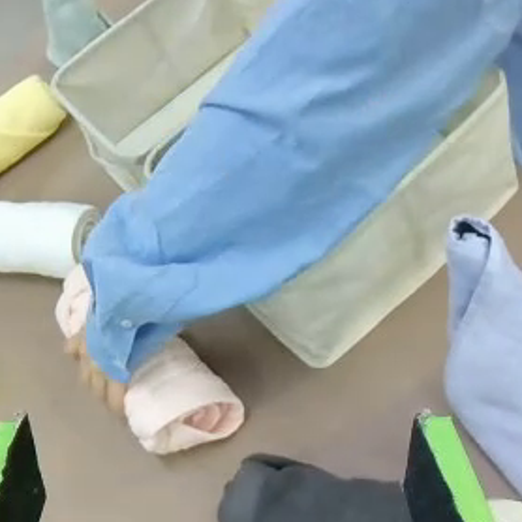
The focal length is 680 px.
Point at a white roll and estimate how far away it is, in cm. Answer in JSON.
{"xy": [8, 237], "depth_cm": 75.3}
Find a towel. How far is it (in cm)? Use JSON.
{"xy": [521, 397], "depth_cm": 42.9}
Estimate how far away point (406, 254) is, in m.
0.567
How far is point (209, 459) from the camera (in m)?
0.598
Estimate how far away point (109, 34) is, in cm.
78.5
